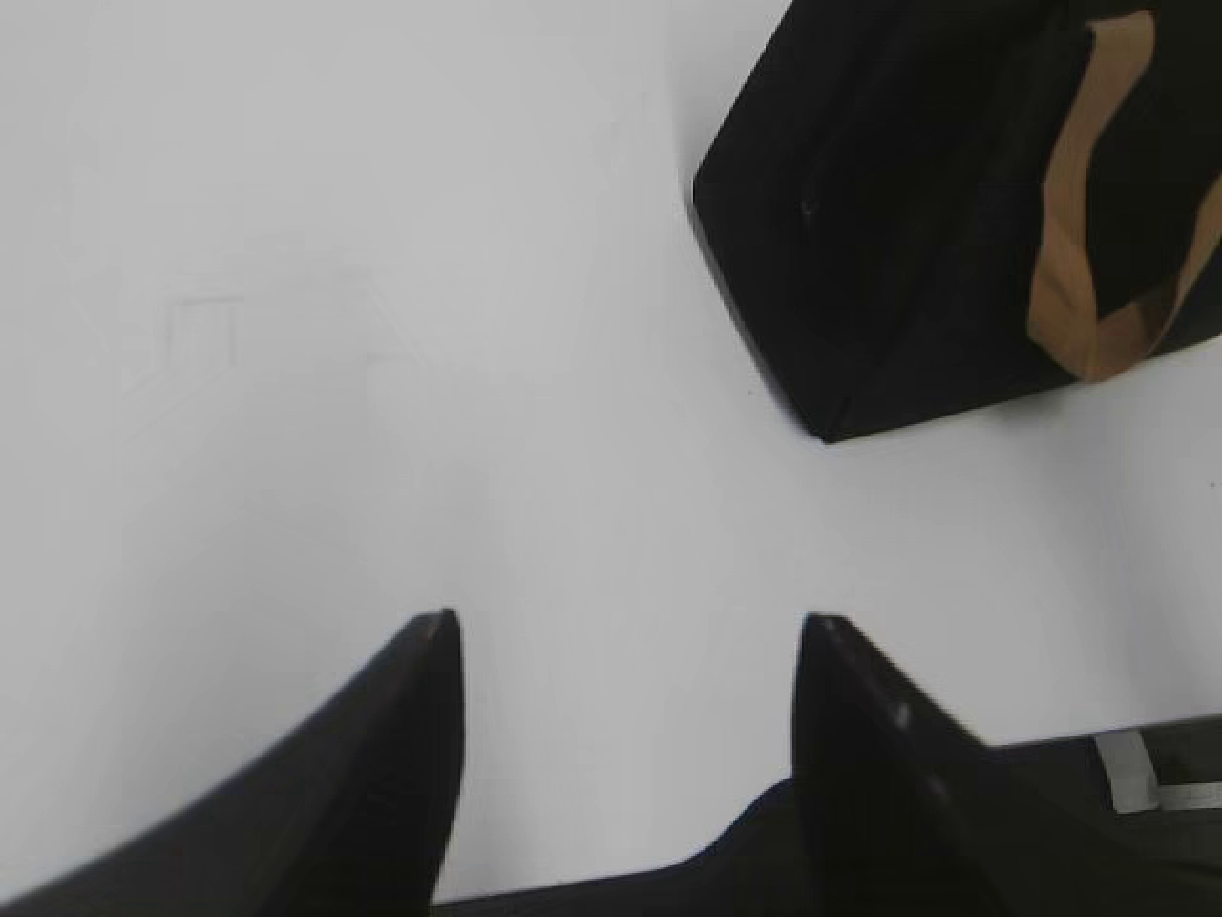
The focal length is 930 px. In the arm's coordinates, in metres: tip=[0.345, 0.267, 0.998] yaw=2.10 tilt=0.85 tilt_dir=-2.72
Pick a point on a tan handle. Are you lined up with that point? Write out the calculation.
Tan handle: at (1079, 287)
Where the gripper would land if it went straight down: (537, 840)
Error right in the picture ~ 0.213 m
Error up in the picture ~ 0.214 m
Picture right, in the arm's axes = (cos(yaw), sin(yaw)) = (cos(2.10), sin(2.10)) = (-0.505, 0.863)
Picture up, in the arm's axes = (-sin(yaw), cos(yaw)) = (-0.863, -0.505)
Move = error right * picture right + error up * picture up = 0.213 * (-0.505, 0.863) + 0.214 * (-0.863, -0.505) = (-0.292, 0.076) m
New position = tip + move = (0.345, 0.267) + (-0.292, 0.076) = (0.053, 0.343) m
Length of the move = sqrt((-0.292)**2 + 0.076**2) = 0.302 m
Lined up (within 0.02 m)? 0.302 >= 0.02, so no
